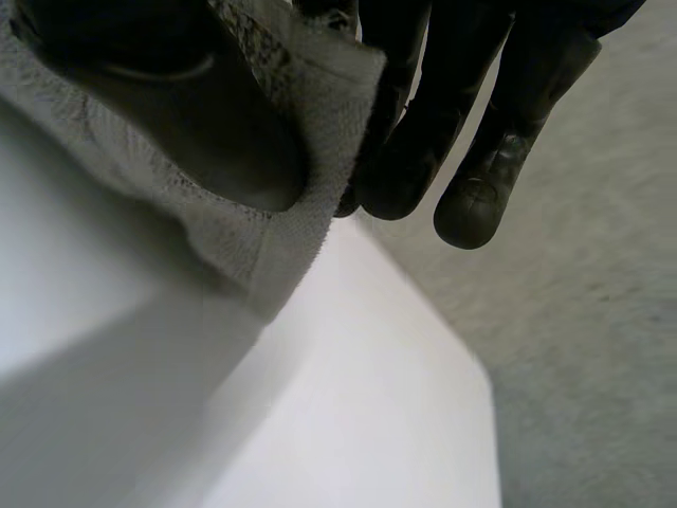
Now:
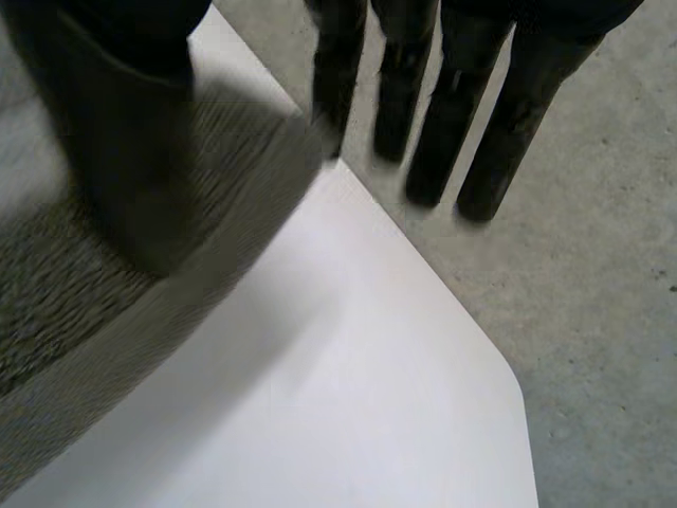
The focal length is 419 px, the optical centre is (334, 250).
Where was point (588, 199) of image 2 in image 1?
[537, 228]
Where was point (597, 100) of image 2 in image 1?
[539, 152]
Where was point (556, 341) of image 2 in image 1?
[518, 343]
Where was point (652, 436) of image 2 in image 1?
[597, 420]
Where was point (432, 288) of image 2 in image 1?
[415, 300]
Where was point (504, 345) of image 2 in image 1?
[476, 347]
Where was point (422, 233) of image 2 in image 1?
[407, 256]
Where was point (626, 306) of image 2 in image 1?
[571, 313]
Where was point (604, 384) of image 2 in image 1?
[558, 378]
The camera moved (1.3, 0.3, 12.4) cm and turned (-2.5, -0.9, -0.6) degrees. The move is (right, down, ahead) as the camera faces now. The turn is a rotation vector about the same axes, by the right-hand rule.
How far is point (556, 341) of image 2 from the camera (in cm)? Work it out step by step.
Match in image 1: (518, 343)
Lens distortion: small
With the camera's turn undone = (518, 343) rotated by (2.5, 0.9, 0.6) degrees = (523, 327)
Shift in x = 523 - 556 = -33 px
Pixels from centre = 523 - 334 = 189 px
Depth = (focal length * move right - pixels from centre * move ahead) / shift = (419 * 1.3 - 189 * 12.4) / (-33) = (544.7 - 2343.6) / (-33) = -1798.9 / (-33) = 54.5 cm
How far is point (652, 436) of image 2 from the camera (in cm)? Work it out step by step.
Match in image 1: (597, 420)
Lens distortion: small
With the camera's turn undone = (597, 420) rotated by (2.5, 0.9, 0.6) degrees = (600, 403)
Shift in x = 600 - 652 = -52 px
Pixels from centre = 600 - 334 = 266 px
Depth = (focal length * move right - pixels from centre * move ahead) / shift = (419 * 1.3 - 266 * 12.4) / (-52) = (544.7 - 3298.4) / (-52) = -2753.7 / (-52) = 53.0 cm
